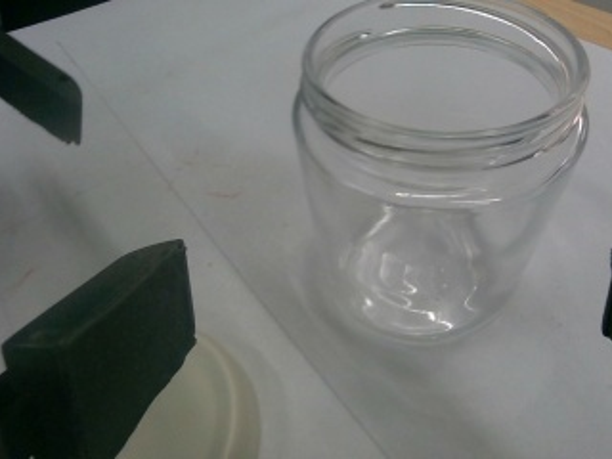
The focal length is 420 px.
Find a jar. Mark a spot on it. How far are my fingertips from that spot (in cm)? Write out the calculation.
Where the fingertips would meet: at (391, 253), depth ~ 11.2 cm
Jar: at (438, 117), depth ~ 26.4 cm
Forward = object depth - fingertip depth = 26.4 - 11.2 = 15.2 cm
Right of the fingertips ~ 4.2 cm
Down from the fingertips ~ -7.7 cm
Distance = sqrt(forward**2 + right**2 + down**2) = sqrt(15.2**2 + 4.2**2 + (-7.7)**2) = 17.5 cm
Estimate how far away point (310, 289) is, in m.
0.189
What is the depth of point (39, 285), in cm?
19.6
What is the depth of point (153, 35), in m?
0.344
